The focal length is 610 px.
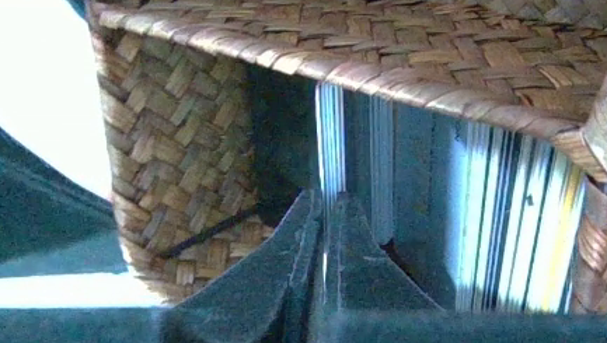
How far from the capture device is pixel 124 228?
0.216 meters

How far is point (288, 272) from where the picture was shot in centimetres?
9.3

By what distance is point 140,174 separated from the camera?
0.699 feet

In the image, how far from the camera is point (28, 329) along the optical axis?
0.034 metres

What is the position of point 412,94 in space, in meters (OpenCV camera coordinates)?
(0.023, -0.016, 0.125)

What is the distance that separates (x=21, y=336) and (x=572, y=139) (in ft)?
0.315

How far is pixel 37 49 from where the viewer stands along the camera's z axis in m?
0.399

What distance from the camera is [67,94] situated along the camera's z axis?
388 mm

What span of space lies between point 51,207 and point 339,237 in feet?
0.486

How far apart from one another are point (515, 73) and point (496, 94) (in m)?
0.013

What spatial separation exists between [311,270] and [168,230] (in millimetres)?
140

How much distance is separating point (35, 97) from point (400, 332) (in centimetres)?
43.8

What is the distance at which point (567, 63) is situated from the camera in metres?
0.134

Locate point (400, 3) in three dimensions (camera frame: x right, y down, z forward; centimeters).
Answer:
(3.1, -5.3, 18.7)

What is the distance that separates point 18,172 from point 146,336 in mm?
204

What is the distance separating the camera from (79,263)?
23.6 centimetres

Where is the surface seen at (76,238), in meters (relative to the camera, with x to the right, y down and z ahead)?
(-0.082, 0.024, 0.230)

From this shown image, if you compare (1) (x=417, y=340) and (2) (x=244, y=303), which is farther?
(2) (x=244, y=303)

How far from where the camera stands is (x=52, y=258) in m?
0.236
